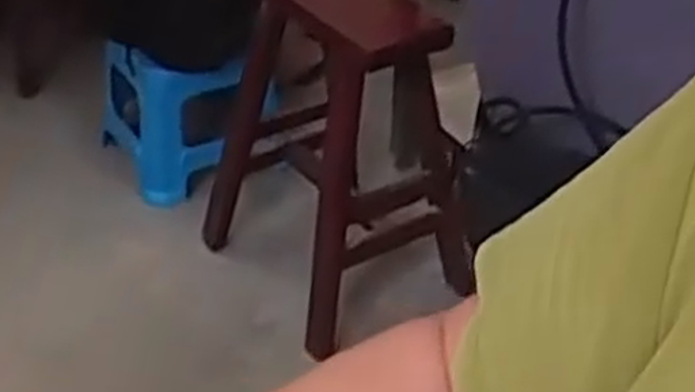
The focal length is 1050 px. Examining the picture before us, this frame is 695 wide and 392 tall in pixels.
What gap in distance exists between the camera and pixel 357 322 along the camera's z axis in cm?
180.2

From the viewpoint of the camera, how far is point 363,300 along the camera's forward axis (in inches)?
70.53

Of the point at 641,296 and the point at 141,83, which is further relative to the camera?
the point at 141,83

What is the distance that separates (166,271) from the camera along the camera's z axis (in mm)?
1951

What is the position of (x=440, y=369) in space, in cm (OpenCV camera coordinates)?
(3.8, 7.1, 42.8)

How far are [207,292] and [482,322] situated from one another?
1639mm

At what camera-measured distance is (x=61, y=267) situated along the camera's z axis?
1.908 meters

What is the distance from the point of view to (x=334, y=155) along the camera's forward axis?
1.637 m

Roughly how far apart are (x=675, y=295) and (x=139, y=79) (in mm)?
1875

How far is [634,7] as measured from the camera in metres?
0.798

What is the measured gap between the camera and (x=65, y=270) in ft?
6.254

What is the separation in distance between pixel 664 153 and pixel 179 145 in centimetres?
194.3

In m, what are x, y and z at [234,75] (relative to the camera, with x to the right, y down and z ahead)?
(-0.223, -0.238, 2.067)

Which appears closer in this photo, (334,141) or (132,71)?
(334,141)

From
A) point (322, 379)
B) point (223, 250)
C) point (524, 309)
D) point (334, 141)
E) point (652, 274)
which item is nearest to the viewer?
point (652, 274)

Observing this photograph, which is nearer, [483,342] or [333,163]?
[483,342]

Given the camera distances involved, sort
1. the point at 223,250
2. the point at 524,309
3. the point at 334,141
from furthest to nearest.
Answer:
the point at 223,250 → the point at 334,141 → the point at 524,309

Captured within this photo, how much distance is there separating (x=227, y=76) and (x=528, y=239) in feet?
5.713

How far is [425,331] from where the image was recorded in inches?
17.30

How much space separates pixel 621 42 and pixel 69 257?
4.391 ft

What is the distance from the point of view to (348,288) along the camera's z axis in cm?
176.1

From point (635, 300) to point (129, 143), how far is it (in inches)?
76.75

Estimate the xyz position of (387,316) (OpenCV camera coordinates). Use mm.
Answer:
(70, 212, 1843)
